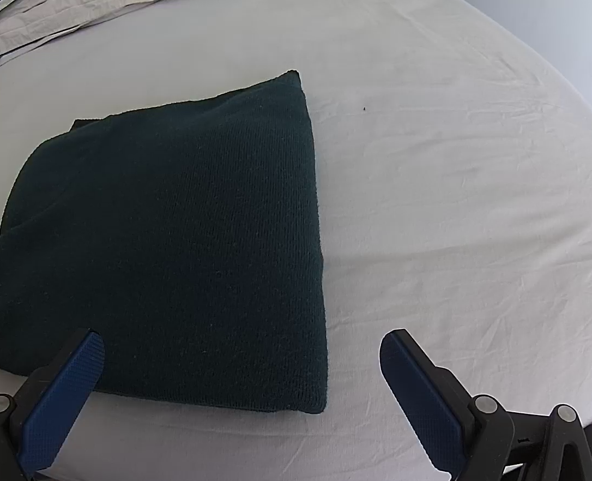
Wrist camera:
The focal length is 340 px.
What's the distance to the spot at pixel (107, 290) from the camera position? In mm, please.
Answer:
185 mm
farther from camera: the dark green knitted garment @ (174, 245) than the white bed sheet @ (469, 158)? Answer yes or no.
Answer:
No
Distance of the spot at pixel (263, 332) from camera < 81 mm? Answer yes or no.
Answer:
No
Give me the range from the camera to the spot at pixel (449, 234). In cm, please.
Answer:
23.9 cm
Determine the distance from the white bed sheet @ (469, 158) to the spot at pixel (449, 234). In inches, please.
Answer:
3.9 in
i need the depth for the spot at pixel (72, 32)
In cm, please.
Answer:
56.7 cm
